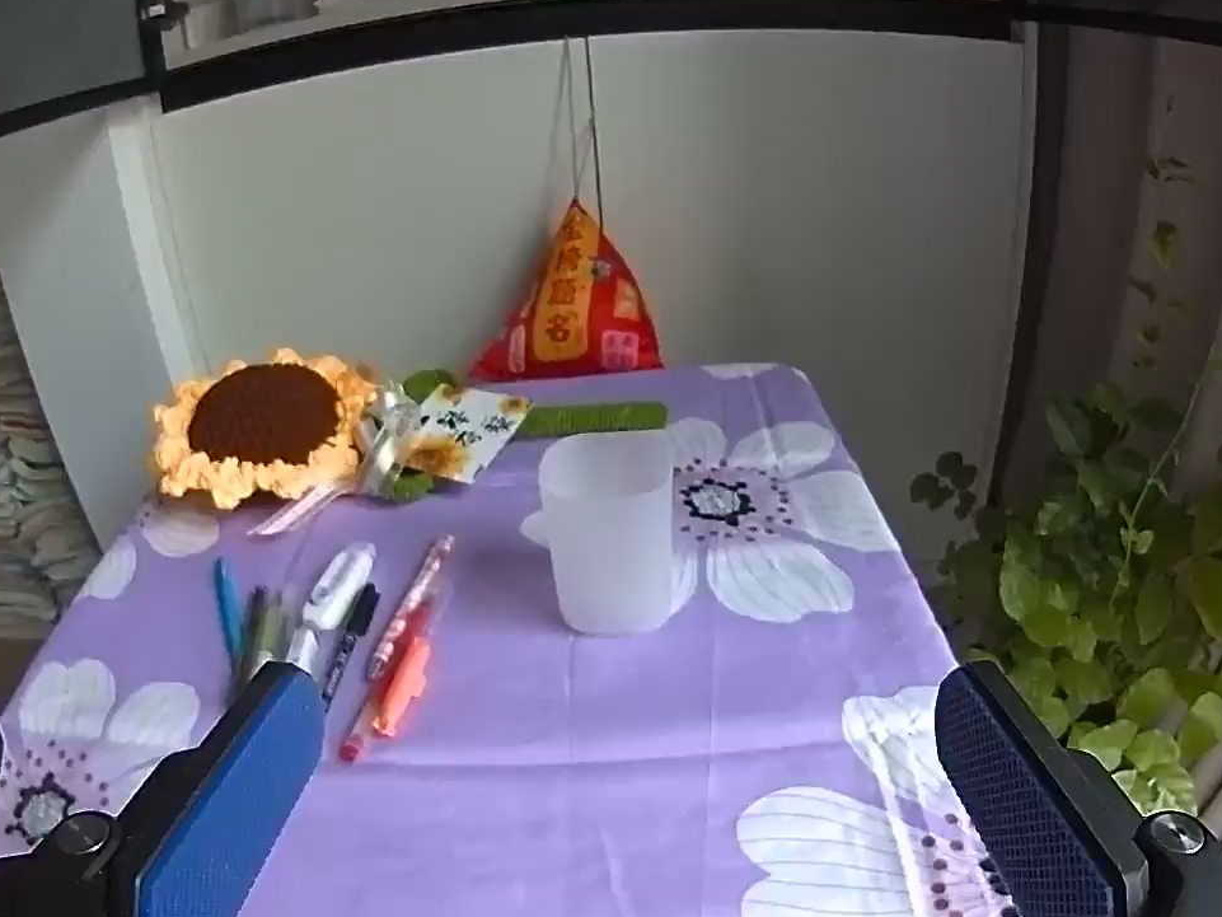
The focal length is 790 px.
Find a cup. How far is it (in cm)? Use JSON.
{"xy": [621, 555], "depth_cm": 40.1}
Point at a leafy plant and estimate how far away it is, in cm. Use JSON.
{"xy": [1122, 600], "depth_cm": 58.5}
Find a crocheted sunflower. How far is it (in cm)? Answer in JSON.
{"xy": [260, 429], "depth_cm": 55.3}
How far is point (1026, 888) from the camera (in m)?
0.077
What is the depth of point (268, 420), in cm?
56.2
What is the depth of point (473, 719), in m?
0.382
